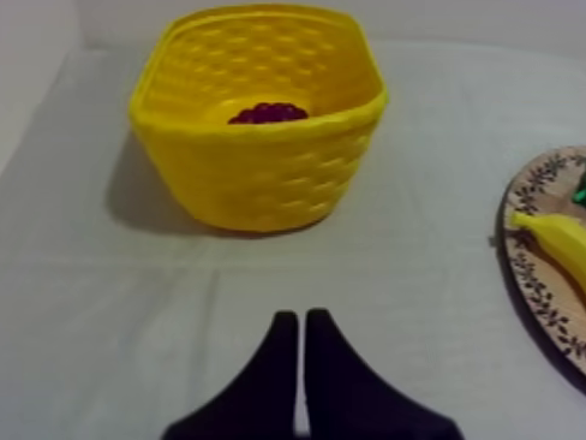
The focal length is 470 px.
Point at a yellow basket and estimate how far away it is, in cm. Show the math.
Location: (255, 177)
Opposite edges: (131, 118), (378, 118)
Size in the image = 378 - 131 = 247 px
Real size ≈ 17.4 cm
Depth = focal length * real size / size in the image = 470 * 17.4 / 247 = 33.1 cm
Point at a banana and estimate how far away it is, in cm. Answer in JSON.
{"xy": [569, 243], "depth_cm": 32.5}
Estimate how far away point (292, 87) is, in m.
0.508
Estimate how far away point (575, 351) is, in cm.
28.2
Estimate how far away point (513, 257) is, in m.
0.347
